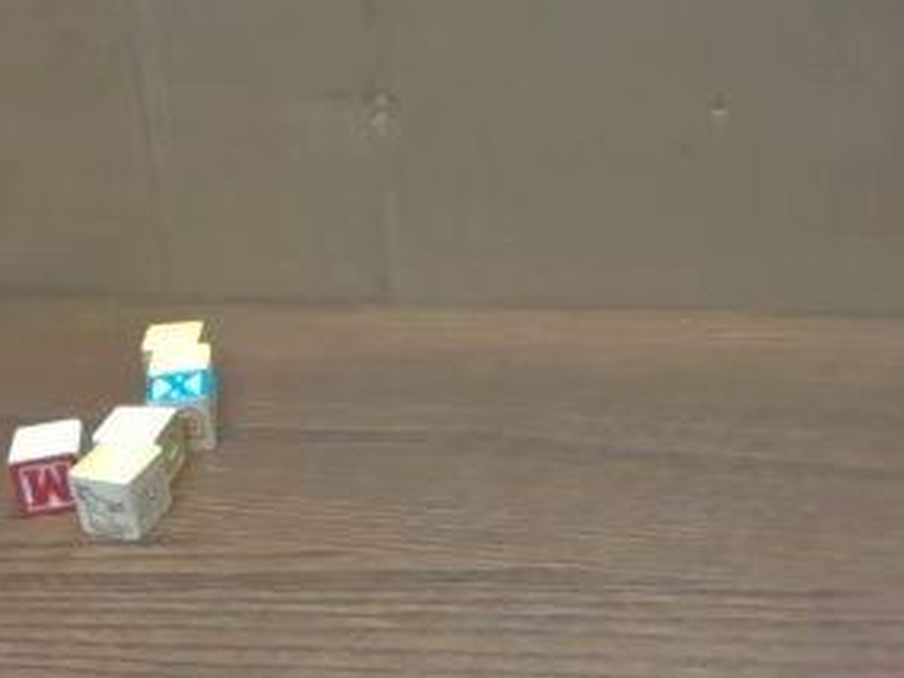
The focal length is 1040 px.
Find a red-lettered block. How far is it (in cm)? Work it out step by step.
Location: (42, 453)
Edge pixels: (46, 424), (46, 514)
Size in the image = 514 - 424 = 90 px
Physical size ~ 4.0 cm
Distance from the camera = focal length * physical size / size in the image = 1040 * 4.0 / 90 = 46.2 cm
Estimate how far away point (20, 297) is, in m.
0.715
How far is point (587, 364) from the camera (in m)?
0.563
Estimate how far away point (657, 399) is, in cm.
52.5
